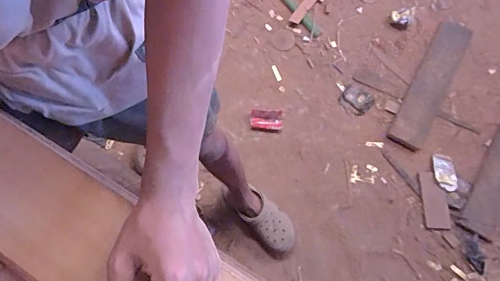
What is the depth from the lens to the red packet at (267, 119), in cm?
134.2
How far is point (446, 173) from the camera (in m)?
1.261
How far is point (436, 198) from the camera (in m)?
1.276
